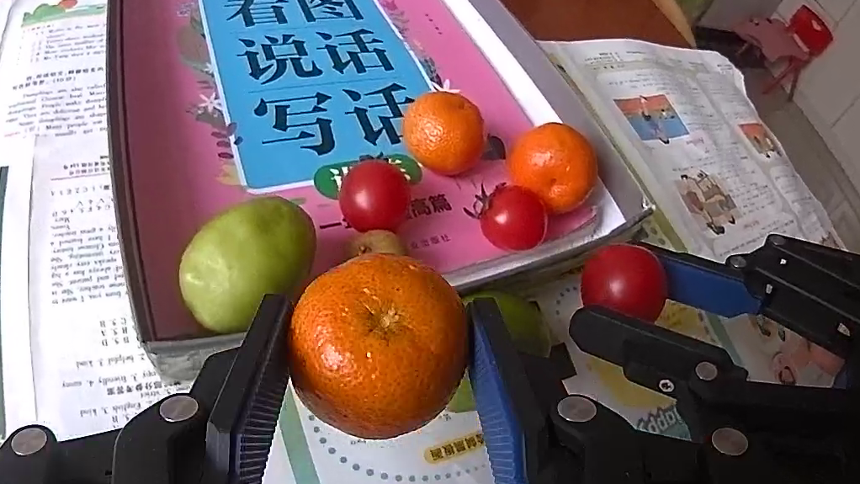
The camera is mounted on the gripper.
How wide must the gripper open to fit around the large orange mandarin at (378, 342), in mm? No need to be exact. Best guess: 37 millimeters.
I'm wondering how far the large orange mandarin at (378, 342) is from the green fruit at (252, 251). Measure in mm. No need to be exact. I'd say 70 millimeters.
